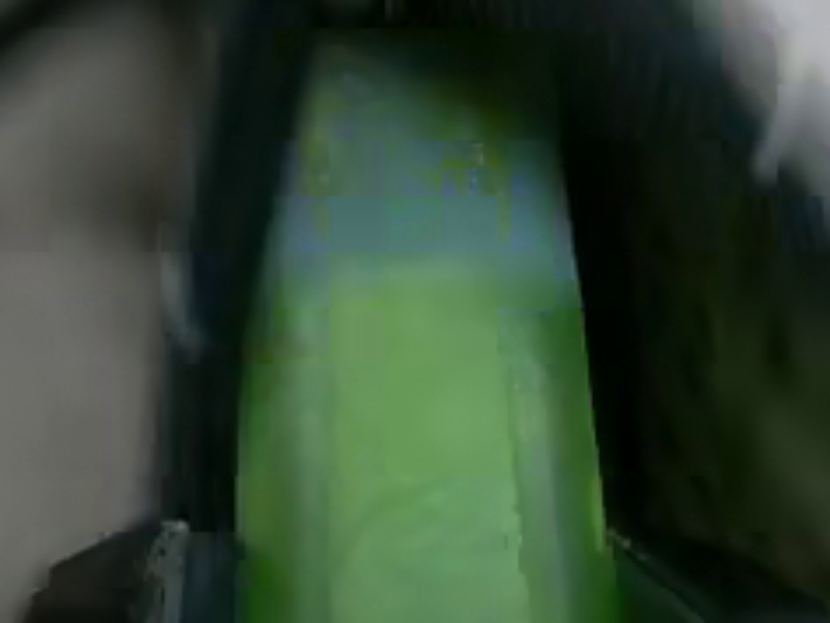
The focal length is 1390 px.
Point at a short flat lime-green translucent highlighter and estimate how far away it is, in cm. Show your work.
Position in the image: (415, 456)
Endpoints: (243, 422), (589, 411)
Size in pixels = √((589 − 243)² + (422 − 411)²) = 346 px
Real size ≈ 2.4 cm
Distance from the camera = focal length × real size ÷ size in pixels = 1390 × 2.4 ÷ 346 = 9.6 cm
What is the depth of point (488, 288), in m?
0.097
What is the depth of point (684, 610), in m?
0.081
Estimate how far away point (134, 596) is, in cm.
8.3
